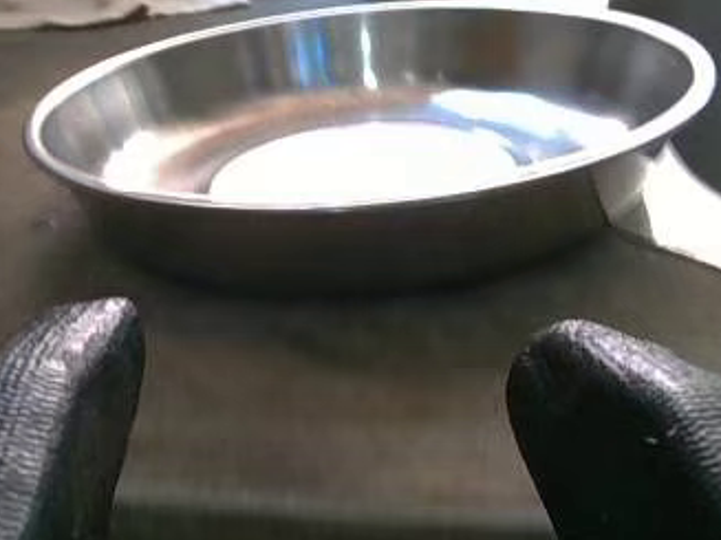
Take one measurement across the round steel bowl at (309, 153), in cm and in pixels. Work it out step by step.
Actual size ≈ 14.1 cm
Edges: (61, 178), (691, 115)
Size in the image = sqrt((691 - 61)^2 + (178 - 115)^2) = 633 px
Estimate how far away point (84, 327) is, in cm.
9.2
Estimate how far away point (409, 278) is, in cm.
20.7
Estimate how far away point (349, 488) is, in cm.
15.2
